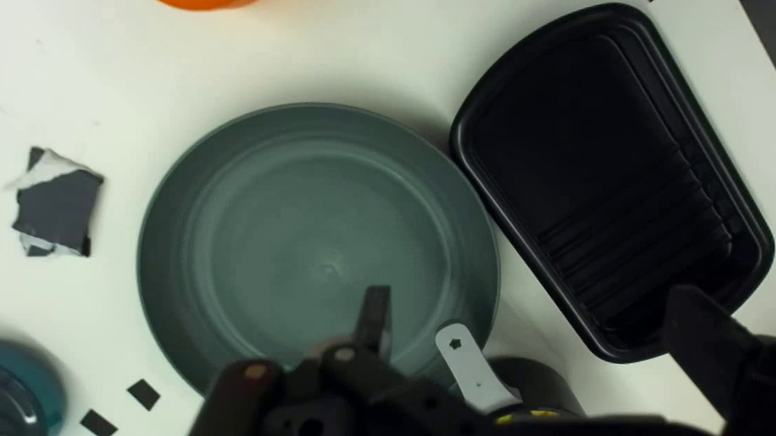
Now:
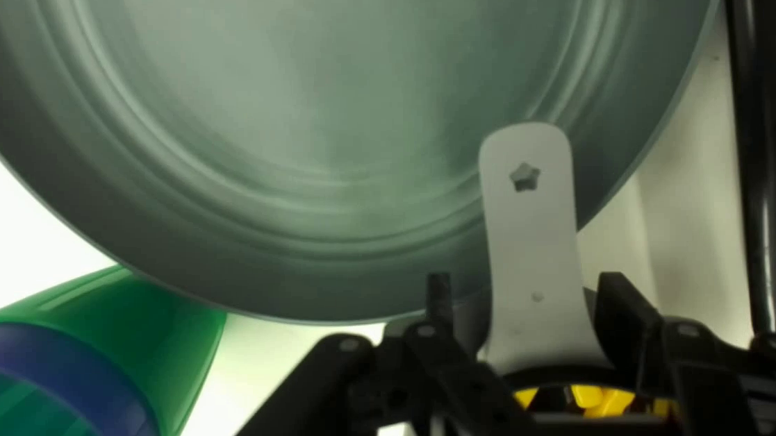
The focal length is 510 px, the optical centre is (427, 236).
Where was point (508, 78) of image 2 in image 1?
[432, 280]
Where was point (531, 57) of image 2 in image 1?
[438, 269]
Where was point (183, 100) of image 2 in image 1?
[288, 345]
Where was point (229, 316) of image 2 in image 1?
out of view
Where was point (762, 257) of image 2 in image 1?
[576, 320]
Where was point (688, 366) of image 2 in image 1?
on the gripper
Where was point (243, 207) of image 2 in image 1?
hidden
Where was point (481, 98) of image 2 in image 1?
[424, 292]
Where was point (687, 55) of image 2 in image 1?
[496, 263]
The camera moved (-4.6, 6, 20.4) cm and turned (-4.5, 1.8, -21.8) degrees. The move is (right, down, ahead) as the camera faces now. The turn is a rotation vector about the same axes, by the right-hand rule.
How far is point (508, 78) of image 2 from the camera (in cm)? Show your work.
Same point in image 1: (432, 280)
Lens distortion: small
With the camera's turn undone = (432, 280) rotated by (4.5, -1.8, 21.8) degrees = (407, 237)
Disparity in y = 237 - 78 = 159 px
Pixels from centre = 237 - 236 = 1 px
Depth = (focal length · move down - pixels from centre · move ahead) / disparity = (510 · 6 - 1 · 20.4) / 159 = (3060 - 20.4) / 159 = 3039.6 / 159 = 19.1 cm
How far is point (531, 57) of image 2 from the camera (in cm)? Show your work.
Same point in image 1: (438, 269)
Lens distortion: small
With the camera's turn undone = (438, 269) rotated by (4.5, -1.8, 21.8) degrees = (417, 229)
Disparity in y = 229 - 57 = 172 px
Pixels from centre = 229 - 236 = -7 px
Depth = (focal length · move down - pixels from centre · move ahead) / disparity = (510 · 6 - (-7) · 20.4) / 172 = (3060 - (-142.8)) / 172 = 3202.8 / 172 = 18.6 cm
